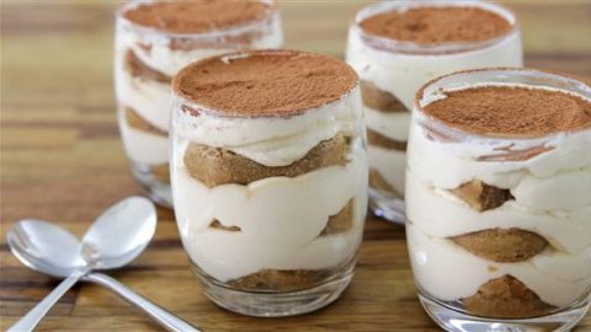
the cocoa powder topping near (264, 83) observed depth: 60.5 cm.
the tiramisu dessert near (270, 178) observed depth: 57.6 cm.
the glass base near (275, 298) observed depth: 60.1 cm.
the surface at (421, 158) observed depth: 57.3 cm.
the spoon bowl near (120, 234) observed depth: 65.5 cm.
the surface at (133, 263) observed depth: 64.6 cm.
